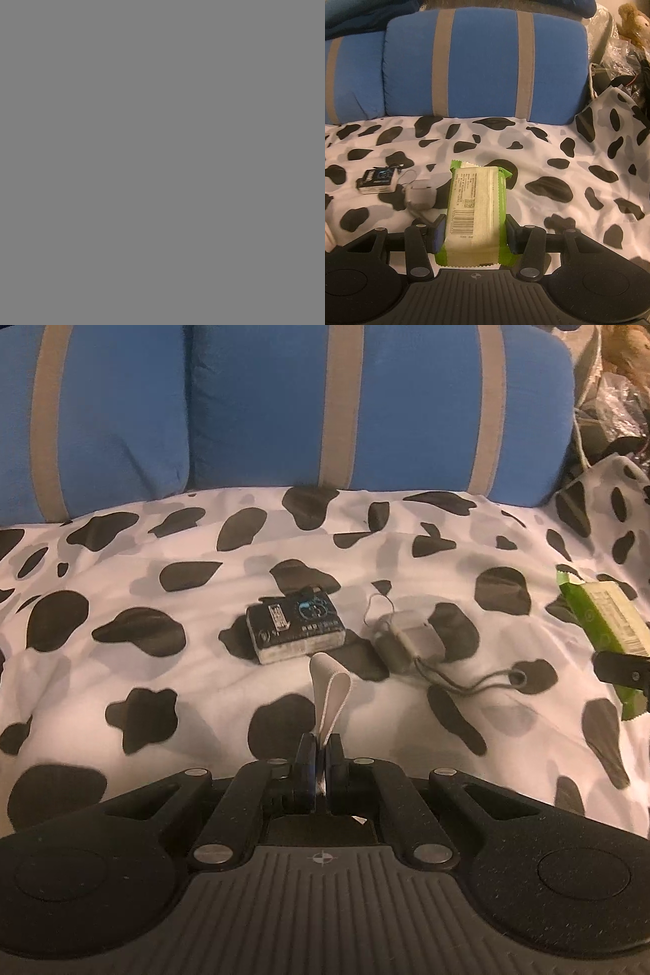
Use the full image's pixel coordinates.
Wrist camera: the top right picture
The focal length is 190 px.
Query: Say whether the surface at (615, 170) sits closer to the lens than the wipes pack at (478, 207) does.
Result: no
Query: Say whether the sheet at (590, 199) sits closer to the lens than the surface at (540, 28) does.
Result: yes
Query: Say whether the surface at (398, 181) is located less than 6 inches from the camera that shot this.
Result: no
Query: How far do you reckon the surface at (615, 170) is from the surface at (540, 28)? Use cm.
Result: ~39.9 centimetres
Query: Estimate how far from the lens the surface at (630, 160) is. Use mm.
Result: Somewhere near 332 millimetres.
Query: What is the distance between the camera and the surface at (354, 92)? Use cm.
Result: I'd estimate 43.5 centimetres.
